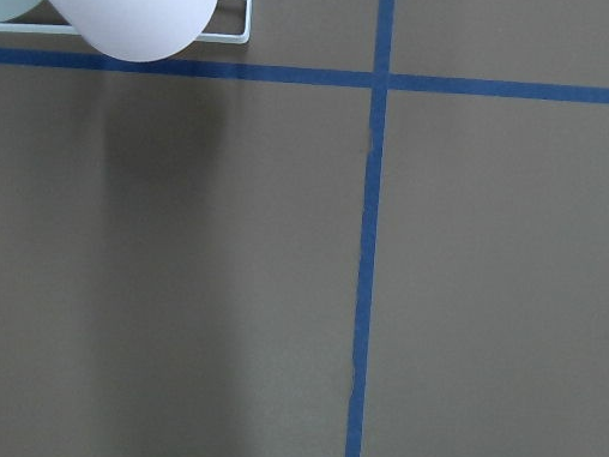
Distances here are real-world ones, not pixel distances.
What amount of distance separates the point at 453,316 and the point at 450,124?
12.3 cm

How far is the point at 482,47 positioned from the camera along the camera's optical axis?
0.344m

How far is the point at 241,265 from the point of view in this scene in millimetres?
355

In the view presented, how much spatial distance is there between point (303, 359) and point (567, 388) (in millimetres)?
173

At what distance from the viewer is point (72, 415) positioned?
36.3cm

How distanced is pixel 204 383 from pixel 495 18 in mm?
296

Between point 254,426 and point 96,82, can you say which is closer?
point 96,82

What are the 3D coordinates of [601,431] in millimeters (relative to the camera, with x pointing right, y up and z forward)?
(194, -133, 369)

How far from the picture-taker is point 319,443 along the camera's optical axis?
0.367 m

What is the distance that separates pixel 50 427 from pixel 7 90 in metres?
0.217

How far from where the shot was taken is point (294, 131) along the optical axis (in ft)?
1.140

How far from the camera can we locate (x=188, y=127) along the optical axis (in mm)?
346

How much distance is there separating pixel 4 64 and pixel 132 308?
0.173 m

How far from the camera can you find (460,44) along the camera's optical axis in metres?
0.343

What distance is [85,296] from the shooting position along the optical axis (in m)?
0.356

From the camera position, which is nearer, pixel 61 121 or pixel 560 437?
pixel 61 121

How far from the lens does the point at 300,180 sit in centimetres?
35.1

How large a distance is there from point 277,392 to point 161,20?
240 millimetres

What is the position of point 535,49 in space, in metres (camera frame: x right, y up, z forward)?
(0.145, 0.112, 0.344)

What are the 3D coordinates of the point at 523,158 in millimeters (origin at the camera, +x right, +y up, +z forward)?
(139, 44, 351)
